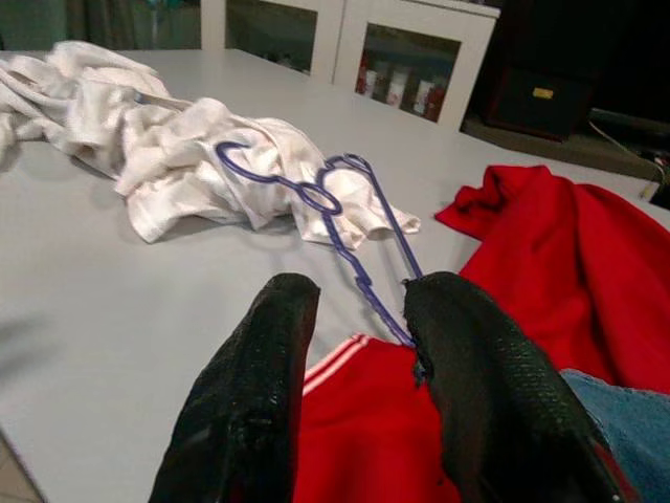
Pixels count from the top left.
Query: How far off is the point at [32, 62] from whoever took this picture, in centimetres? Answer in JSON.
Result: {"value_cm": 44.5}
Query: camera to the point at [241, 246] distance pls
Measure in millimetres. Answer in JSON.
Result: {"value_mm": 352}
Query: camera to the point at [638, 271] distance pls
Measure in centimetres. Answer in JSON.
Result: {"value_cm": 37.8}
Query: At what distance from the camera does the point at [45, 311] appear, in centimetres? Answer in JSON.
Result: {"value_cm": 25.6}
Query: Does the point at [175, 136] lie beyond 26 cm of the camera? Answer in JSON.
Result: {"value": true}
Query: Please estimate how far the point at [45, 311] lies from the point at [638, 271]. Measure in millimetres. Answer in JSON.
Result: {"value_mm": 464}
